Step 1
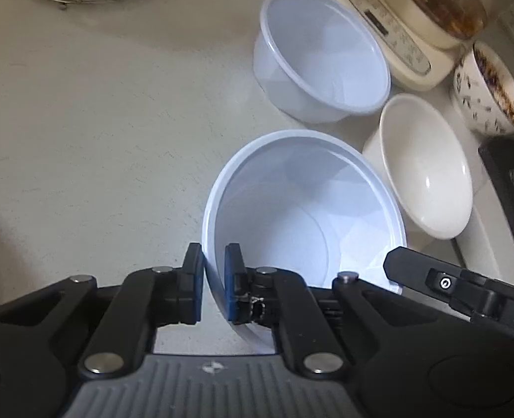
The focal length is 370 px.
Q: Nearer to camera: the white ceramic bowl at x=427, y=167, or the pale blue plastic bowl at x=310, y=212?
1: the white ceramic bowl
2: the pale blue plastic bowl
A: 2
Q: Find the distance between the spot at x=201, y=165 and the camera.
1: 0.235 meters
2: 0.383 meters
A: 1
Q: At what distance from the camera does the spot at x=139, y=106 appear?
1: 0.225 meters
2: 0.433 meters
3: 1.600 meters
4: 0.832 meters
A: 1
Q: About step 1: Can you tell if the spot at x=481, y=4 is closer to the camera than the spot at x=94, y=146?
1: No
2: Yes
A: 1
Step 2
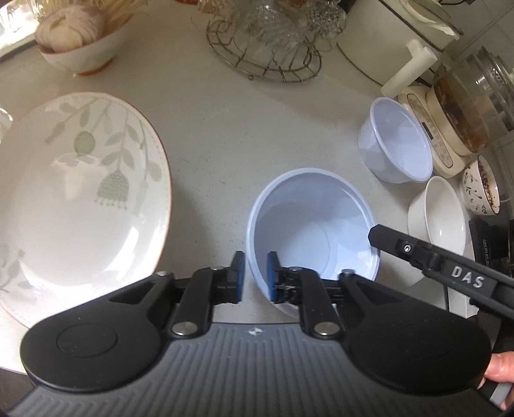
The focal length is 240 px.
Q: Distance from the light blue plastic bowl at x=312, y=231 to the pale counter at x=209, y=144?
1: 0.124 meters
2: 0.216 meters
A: 1
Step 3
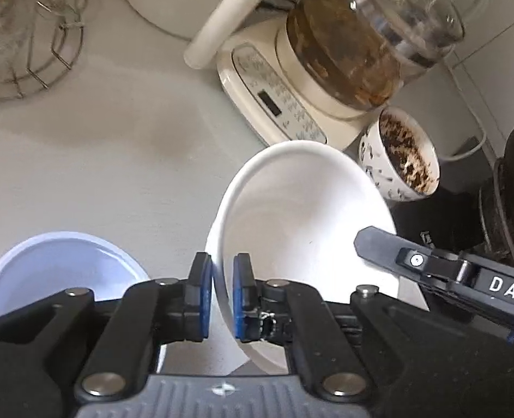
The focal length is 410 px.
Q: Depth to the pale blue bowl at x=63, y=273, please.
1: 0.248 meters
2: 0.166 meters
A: 1
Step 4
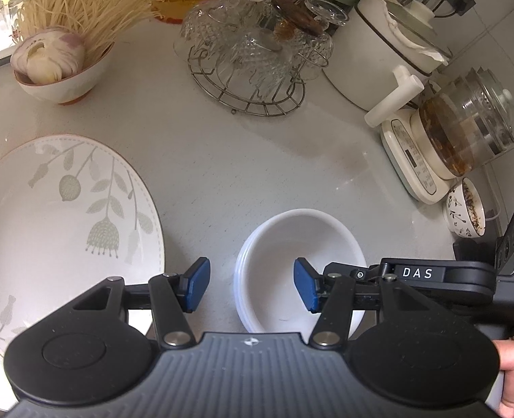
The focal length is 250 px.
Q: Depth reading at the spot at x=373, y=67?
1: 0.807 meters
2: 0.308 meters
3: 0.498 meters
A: 2
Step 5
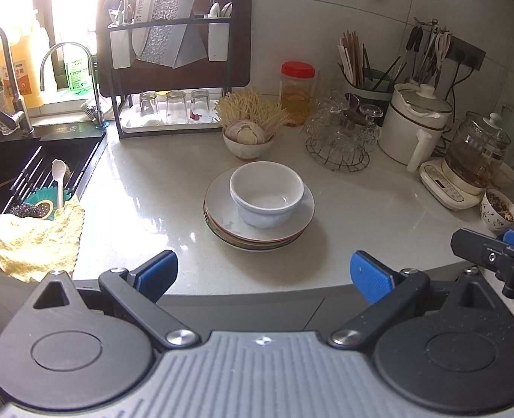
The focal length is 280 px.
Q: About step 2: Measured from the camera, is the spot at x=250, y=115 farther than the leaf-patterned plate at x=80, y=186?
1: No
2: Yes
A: 2
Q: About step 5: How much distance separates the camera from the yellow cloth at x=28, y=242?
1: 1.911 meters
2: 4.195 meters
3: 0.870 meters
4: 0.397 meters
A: 4
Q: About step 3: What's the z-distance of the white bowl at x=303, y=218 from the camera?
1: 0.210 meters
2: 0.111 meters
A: 1
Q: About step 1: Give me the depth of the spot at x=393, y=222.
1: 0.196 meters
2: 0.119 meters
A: 1
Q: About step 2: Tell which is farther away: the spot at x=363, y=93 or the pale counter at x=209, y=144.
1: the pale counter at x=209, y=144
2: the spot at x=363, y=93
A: 2
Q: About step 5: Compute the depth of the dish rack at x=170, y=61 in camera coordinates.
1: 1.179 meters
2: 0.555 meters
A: 2
